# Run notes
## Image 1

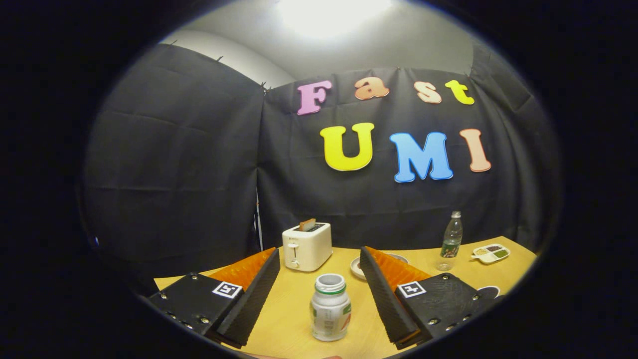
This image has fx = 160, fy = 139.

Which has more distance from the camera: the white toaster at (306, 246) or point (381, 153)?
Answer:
point (381, 153)
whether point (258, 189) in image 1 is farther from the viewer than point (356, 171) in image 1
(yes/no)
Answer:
yes
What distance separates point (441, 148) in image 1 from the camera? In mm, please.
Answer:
691 mm
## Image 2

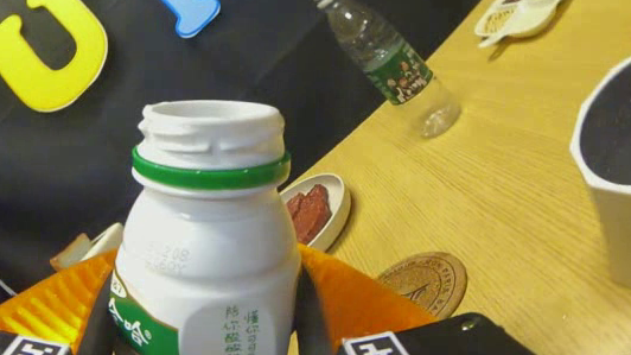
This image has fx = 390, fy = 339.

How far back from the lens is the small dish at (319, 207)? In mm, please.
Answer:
428 mm
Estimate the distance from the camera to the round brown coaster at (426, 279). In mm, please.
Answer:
262 mm
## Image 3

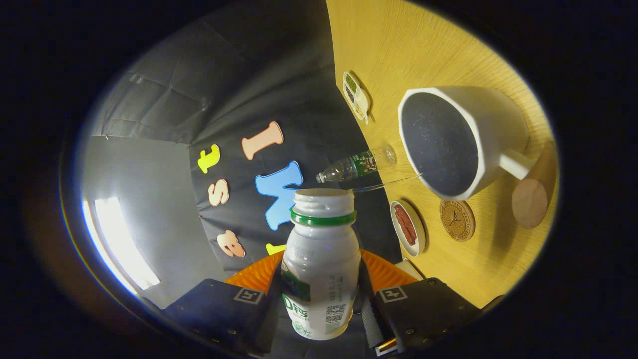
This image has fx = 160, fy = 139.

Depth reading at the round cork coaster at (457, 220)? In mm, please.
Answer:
184 mm
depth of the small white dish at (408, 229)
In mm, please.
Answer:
384 mm
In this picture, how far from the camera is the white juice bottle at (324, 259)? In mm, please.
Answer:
88 mm
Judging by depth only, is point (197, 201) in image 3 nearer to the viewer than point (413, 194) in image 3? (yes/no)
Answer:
no
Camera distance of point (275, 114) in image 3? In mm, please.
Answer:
889 mm
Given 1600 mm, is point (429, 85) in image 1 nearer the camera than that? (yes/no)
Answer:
yes
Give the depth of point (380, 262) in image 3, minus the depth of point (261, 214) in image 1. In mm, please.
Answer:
-840 mm
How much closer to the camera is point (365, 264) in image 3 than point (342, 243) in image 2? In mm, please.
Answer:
273 mm
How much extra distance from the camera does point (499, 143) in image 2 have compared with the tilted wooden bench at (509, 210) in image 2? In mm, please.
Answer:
73 mm
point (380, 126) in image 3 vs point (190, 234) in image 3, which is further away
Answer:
point (190, 234) in image 3
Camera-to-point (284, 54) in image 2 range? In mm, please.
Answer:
721 mm
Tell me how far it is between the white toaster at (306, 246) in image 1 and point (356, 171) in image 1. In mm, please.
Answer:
520 mm
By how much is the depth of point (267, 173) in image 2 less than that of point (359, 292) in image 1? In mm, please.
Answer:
226 mm
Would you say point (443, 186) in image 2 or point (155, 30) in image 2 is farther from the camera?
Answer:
point (155, 30) in image 2
